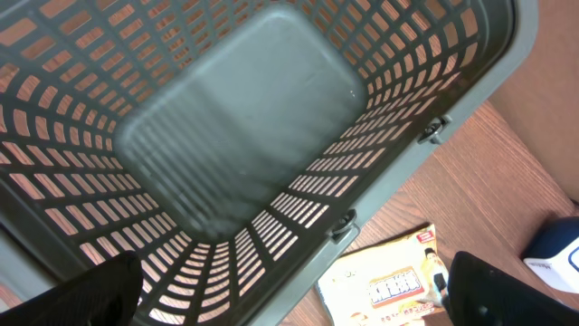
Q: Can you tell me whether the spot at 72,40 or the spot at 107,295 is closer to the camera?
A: spot at 107,295
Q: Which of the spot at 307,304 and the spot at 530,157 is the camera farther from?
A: spot at 530,157
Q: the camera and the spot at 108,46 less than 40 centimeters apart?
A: yes
